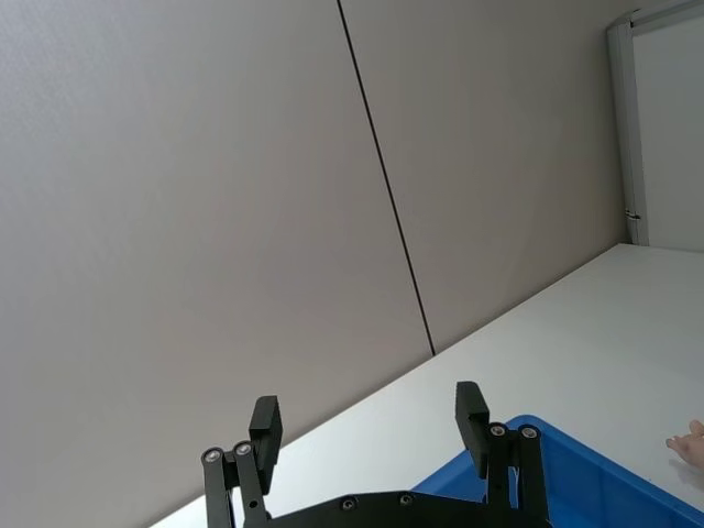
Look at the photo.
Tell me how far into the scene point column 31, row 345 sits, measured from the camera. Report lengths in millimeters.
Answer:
383 mm.
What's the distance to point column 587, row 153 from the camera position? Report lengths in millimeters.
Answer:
687 mm.
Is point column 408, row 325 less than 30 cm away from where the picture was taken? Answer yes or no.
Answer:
No.
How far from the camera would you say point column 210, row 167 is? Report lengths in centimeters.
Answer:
44.1 cm.
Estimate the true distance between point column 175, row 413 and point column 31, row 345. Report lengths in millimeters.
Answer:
148 mm.
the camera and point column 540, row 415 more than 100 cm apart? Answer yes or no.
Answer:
No.
